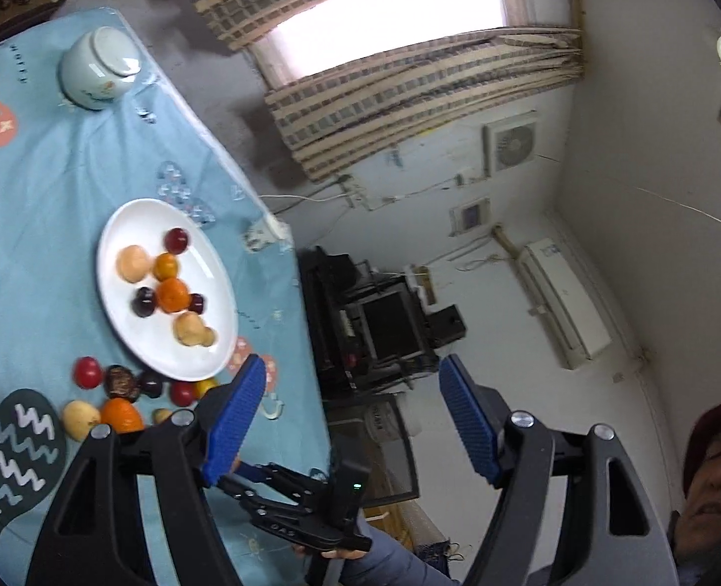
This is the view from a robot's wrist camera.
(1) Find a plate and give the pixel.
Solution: (212, 271)
